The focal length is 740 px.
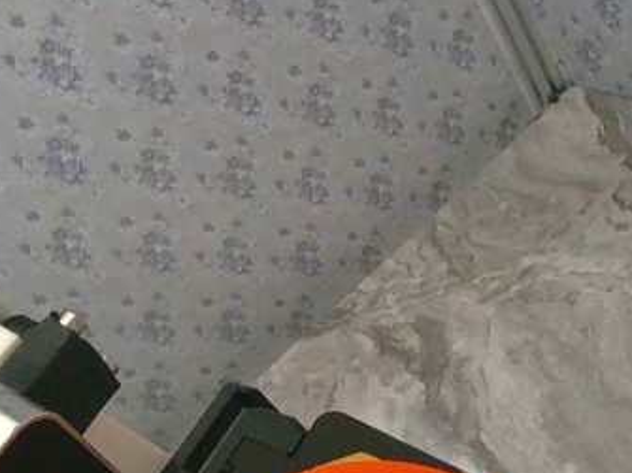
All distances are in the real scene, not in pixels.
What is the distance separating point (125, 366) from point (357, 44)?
0.43 meters

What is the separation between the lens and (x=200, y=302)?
826 mm

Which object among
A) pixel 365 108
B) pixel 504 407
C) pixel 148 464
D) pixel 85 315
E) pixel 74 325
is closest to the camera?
pixel 74 325

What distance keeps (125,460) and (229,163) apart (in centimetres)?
63.4

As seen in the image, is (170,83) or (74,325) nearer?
(74,325)

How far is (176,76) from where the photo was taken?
744 mm

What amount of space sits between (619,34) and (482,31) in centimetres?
16.7

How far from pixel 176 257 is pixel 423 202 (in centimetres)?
30.6

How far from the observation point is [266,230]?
0.83m

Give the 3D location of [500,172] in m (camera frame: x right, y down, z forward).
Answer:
(0.205, -0.070, 0.817)

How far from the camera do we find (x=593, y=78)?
2.741 feet

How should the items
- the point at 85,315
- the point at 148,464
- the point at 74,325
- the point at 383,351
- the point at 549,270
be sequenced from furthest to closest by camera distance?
1. the point at 85,315
2. the point at 383,351
3. the point at 549,270
4. the point at 148,464
5. the point at 74,325

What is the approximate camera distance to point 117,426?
0.17 metres

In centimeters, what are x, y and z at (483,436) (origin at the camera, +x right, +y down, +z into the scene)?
(13.7, 16.2, 57.9)

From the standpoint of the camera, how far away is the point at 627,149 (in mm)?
722

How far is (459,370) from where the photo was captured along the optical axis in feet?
2.12

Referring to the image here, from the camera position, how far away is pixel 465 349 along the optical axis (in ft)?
2.16

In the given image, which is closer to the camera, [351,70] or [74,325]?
[74,325]

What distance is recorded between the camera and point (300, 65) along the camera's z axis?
791mm

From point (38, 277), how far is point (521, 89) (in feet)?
1.94

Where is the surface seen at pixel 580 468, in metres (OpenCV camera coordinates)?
(0.192, 0.168, 0.509)

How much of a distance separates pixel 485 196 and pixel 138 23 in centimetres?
38.8

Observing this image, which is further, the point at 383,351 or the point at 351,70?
the point at 351,70
